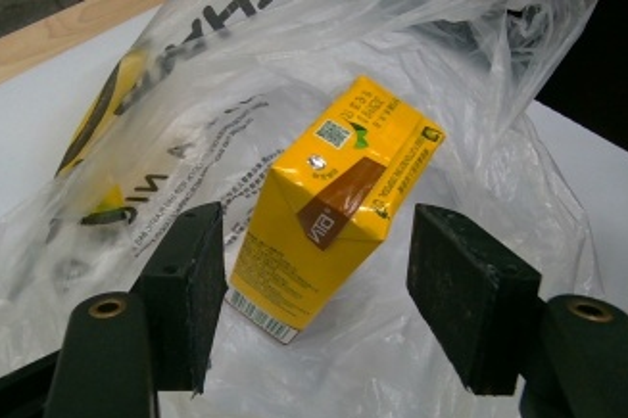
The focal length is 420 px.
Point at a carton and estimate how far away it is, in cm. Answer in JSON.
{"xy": [331, 206], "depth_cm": 12.0}
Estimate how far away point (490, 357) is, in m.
0.076
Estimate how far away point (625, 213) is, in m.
0.307
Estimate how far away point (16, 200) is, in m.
0.215
